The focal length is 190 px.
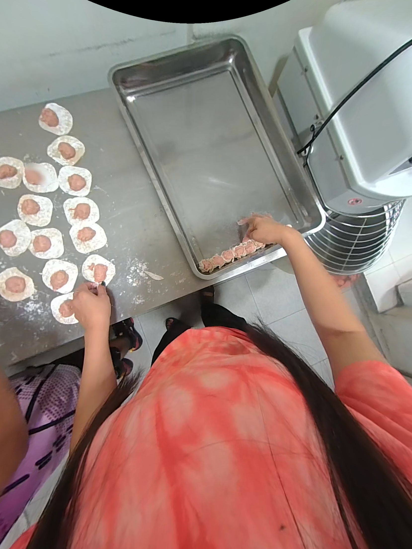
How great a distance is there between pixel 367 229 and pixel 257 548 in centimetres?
81.3

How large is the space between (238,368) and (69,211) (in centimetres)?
53.8

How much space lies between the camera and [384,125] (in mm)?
421

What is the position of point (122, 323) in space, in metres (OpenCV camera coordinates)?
(-0.500, 0.290, 1.117)

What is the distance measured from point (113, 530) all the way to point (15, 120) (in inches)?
31.14

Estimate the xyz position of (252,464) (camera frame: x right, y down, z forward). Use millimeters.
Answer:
(33, 138, 135)

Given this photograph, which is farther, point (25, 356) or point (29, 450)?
point (25, 356)

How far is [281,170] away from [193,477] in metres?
0.648

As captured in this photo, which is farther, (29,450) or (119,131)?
(119,131)

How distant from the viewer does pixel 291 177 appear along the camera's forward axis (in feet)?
1.751

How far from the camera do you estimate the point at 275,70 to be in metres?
0.651

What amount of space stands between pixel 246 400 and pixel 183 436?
58mm

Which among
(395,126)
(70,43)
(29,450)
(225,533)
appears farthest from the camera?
(70,43)

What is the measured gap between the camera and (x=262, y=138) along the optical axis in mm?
554

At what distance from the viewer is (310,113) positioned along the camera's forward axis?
1.814ft

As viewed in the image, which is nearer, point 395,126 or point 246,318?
point 395,126

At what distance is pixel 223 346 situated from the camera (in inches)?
12.16

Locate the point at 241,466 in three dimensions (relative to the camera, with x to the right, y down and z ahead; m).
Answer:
(0.026, 0.140, 0.136)

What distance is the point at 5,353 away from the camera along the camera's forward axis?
1.425ft

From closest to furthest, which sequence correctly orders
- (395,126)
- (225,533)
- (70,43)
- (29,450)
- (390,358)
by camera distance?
1. (225,533)
2. (29,450)
3. (395,126)
4. (70,43)
5. (390,358)

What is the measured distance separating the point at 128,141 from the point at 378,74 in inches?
23.03

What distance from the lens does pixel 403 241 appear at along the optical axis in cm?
139.6

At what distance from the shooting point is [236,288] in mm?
1331
